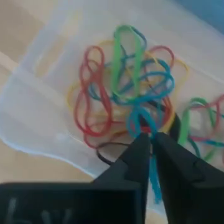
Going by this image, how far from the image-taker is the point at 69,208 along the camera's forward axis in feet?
0.115

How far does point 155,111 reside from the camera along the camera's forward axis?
17.9 centimetres

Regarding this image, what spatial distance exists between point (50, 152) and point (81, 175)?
1.40 inches

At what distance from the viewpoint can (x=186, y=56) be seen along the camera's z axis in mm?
188

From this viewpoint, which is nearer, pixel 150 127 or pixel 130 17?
pixel 150 127

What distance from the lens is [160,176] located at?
9.7cm

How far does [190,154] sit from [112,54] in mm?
136

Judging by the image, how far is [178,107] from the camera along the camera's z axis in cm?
18.4

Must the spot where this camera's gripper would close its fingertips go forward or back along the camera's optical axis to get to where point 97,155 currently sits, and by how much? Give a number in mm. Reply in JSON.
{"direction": "forward", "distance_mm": 77}

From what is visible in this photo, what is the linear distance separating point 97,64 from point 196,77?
0.309 ft

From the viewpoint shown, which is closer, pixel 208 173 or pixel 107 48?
pixel 208 173

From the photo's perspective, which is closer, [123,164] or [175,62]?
[123,164]

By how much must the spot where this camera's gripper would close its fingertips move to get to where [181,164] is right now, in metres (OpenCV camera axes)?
(0.004, 0.001, -0.036)

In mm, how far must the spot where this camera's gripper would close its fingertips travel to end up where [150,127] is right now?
64

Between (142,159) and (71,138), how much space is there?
122 mm

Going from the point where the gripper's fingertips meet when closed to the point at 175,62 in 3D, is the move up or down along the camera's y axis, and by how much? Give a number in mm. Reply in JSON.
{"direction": "up", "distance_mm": 65}

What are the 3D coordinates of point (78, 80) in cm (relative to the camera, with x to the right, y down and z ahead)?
(-3.1, -3.0, 19.3)

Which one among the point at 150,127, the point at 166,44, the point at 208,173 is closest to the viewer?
the point at 208,173

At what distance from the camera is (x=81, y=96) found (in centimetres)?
19.0

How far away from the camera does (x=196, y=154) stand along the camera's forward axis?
17.8 centimetres

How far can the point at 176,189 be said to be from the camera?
73 mm

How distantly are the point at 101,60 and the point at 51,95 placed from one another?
0.187 ft

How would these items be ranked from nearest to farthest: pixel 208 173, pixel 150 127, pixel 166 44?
pixel 208 173 → pixel 150 127 → pixel 166 44

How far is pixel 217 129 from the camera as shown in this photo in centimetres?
17.8

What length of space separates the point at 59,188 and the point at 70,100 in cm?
16.1

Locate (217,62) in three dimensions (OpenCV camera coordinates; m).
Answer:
(0.103, -0.047, 0.186)

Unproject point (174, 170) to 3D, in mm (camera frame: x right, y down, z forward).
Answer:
(24, 22, 75)
